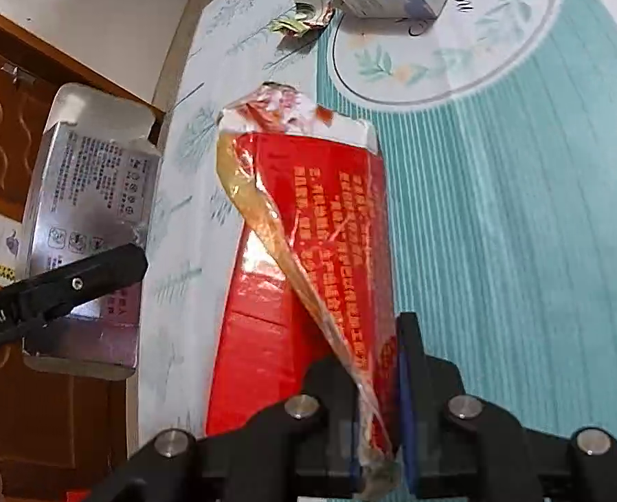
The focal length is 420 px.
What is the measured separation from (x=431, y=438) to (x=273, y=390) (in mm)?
48

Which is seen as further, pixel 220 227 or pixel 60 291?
pixel 220 227

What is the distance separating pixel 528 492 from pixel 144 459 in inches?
2.76

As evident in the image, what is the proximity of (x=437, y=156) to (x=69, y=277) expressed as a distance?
20.9 cm

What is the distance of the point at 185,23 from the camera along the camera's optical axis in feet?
8.319

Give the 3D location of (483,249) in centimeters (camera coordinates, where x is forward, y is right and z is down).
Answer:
(20.7, 9.1, 0.0)

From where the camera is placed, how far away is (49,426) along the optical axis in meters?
1.548

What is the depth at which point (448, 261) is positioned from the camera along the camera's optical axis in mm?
220

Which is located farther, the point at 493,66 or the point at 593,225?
the point at 493,66

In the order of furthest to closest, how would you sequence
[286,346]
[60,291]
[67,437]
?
[67,437] → [60,291] → [286,346]

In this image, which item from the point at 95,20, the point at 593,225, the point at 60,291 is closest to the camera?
the point at 60,291

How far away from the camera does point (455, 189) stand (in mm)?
227

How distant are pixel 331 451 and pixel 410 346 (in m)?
0.038

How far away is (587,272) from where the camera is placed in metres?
0.167

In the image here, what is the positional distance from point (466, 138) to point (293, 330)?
17.4 centimetres

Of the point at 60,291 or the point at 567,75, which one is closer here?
the point at 60,291

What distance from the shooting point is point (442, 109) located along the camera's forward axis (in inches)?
9.73

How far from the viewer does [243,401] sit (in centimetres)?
11.2

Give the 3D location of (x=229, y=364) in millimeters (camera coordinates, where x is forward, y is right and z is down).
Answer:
(117, -23, 32)

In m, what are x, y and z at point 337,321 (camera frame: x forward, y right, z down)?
(0.100, 0.007, 0.017)

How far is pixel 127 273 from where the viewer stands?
6.93 inches

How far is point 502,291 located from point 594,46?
0.519 feet

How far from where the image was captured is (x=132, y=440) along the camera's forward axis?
163.7 centimetres
